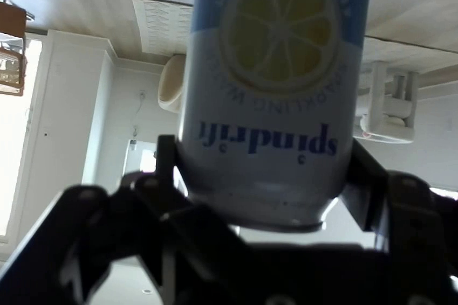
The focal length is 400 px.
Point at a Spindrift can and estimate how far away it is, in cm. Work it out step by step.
Pixel: (273, 56)
Edge pixels: (186, 57), (357, 77)
Span in the image = sqrt((357 - 186)^2 + (77 - 57)^2) = 172 px
Actual span: about 5.7 cm
Depth = focal length * actual span / span in the image = 400 * 5.7 / 172 = 13.3 cm
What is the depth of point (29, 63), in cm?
484.4
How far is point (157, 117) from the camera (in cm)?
559.9
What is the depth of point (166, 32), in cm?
400.0
